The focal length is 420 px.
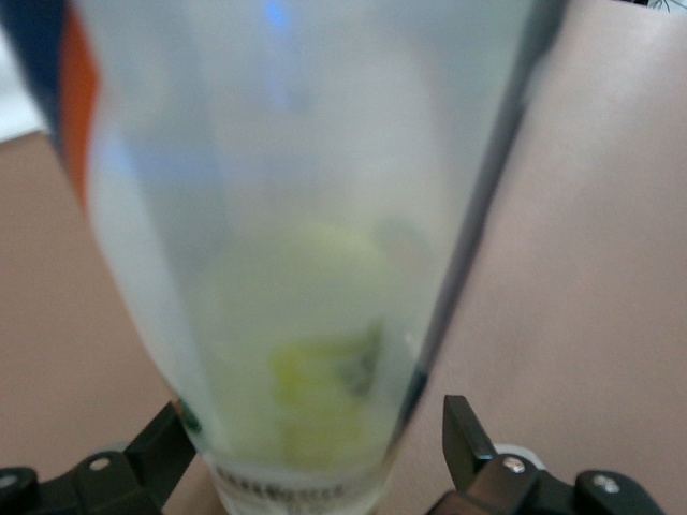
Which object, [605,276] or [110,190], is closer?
[110,190]

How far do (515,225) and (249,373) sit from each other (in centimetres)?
25.3

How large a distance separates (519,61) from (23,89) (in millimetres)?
556

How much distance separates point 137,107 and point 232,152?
5.1 centimetres

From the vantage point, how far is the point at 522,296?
27.7 cm

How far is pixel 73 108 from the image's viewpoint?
8.52 inches

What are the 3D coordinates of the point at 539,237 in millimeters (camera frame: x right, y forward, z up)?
(149, 321, 19)

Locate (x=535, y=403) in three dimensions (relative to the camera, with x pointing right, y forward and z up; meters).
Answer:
(0.101, 0.222, -0.076)

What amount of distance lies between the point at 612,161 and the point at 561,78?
0.706ft

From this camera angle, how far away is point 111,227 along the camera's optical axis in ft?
0.781

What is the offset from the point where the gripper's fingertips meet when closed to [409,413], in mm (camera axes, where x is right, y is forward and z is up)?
(43, 52, -17)

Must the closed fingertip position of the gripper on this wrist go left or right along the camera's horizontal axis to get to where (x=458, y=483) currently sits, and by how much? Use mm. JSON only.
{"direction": "right", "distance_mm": 45}

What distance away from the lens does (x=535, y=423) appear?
0.214m

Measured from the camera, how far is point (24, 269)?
0.881ft

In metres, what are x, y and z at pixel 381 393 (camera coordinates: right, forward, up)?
(0.013, 0.155, -0.049)

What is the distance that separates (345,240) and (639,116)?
1.530ft

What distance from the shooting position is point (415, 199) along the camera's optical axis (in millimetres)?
262

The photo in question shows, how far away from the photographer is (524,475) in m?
0.101

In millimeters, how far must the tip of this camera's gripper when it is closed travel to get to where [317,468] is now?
31

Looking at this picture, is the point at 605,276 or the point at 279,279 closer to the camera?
the point at 279,279

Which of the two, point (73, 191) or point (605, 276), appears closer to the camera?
point (605, 276)

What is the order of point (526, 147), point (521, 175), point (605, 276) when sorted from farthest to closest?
point (526, 147)
point (521, 175)
point (605, 276)

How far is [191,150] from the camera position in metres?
0.207

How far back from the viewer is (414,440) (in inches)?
8.08

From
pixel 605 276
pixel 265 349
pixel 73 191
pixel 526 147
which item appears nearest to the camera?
pixel 265 349

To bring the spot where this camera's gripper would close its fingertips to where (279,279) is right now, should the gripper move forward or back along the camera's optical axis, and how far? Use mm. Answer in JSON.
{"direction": "forward", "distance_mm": 38}

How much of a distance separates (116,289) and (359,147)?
175 millimetres
